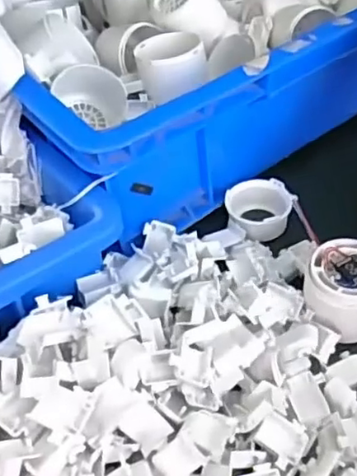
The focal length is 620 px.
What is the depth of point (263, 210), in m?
0.505
